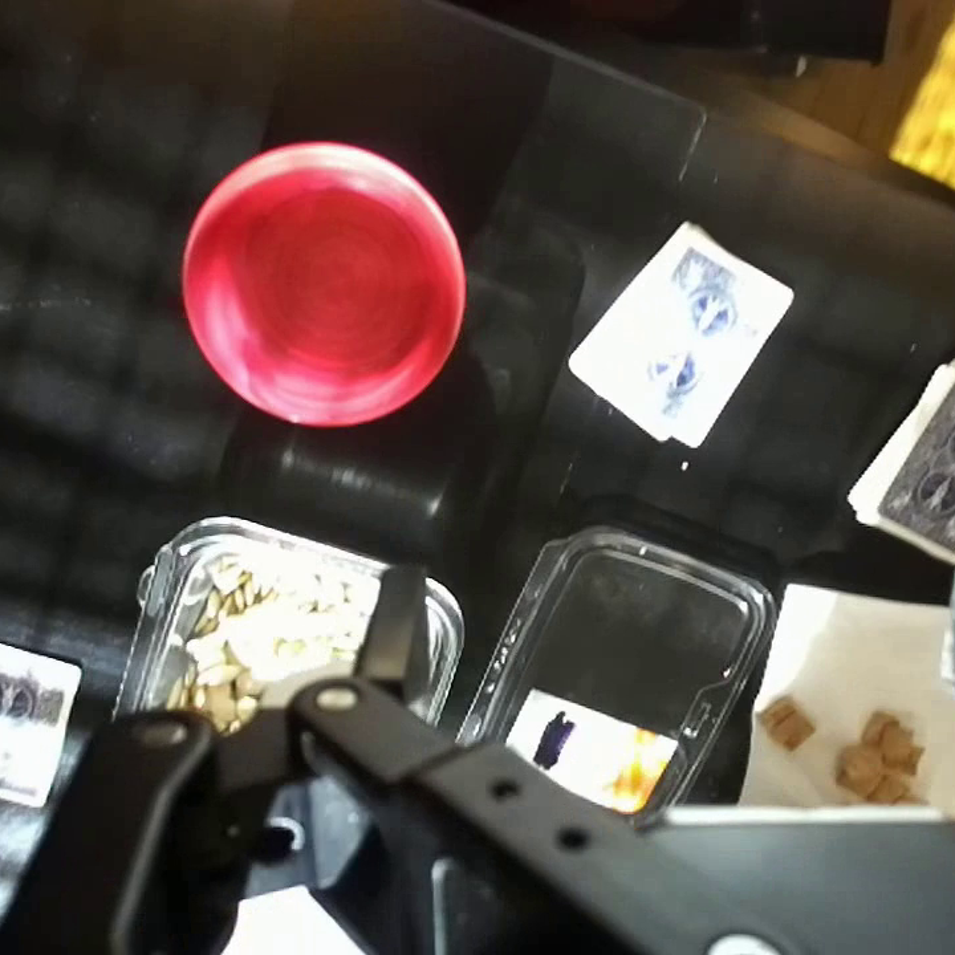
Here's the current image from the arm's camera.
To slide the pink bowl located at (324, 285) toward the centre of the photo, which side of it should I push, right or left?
Left.
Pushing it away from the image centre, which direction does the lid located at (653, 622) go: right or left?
Right.
